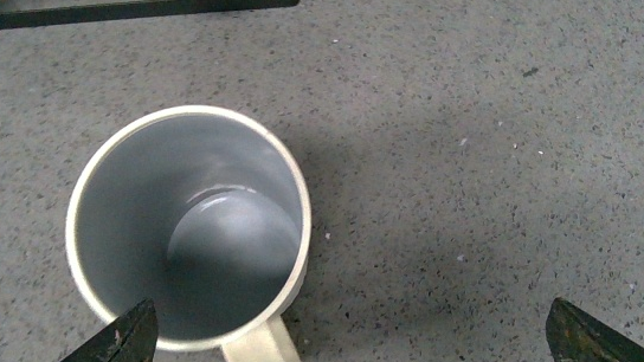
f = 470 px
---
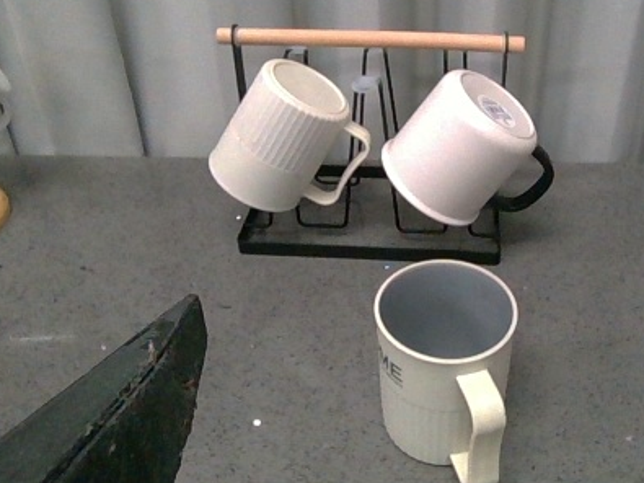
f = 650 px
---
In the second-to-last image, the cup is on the left.
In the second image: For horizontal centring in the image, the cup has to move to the left.
